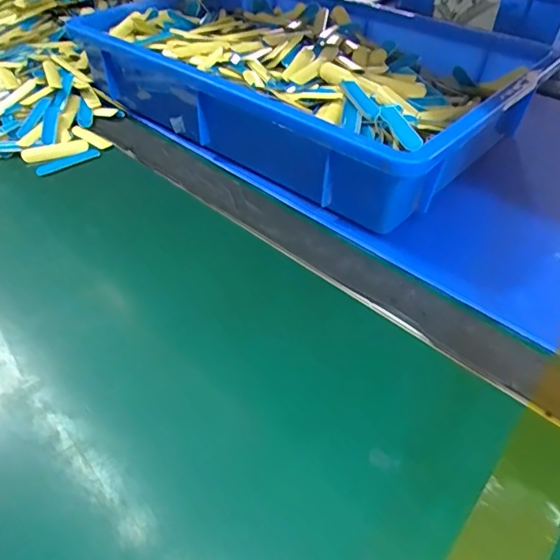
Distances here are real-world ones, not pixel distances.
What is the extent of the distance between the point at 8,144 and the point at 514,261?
1.588ft

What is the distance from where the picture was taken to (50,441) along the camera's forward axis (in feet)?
0.830

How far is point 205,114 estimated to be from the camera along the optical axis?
0.452 meters

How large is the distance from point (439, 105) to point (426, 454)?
0.309 meters

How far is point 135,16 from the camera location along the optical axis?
0.550m

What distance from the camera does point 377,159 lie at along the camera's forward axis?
0.339 meters

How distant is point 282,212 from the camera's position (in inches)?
16.14

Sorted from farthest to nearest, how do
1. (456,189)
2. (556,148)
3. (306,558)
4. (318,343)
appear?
(556,148) → (456,189) → (318,343) → (306,558)

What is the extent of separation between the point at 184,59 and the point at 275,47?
9.4 centimetres

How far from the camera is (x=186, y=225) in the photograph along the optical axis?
16.57 inches

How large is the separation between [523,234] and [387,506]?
10.79 inches

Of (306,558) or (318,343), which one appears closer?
(306,558)

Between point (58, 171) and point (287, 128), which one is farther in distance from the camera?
point (58, 171)

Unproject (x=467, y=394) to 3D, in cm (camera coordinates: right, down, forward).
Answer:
(10.7, 6.6, 28.3)

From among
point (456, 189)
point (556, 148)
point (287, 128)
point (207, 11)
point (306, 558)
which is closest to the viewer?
point (306, 558)

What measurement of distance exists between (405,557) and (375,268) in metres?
0.196

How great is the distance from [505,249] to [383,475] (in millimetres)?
230

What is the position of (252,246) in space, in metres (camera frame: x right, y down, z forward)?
(-0.022, -0.027, 0.384)

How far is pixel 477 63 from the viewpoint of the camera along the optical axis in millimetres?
532

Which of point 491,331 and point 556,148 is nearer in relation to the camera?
point 491,331

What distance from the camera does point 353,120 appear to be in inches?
15.43

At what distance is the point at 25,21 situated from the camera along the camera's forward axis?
67.7 centimetres

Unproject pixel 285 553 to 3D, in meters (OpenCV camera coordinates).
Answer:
(0.002, 0.129, 0.225)
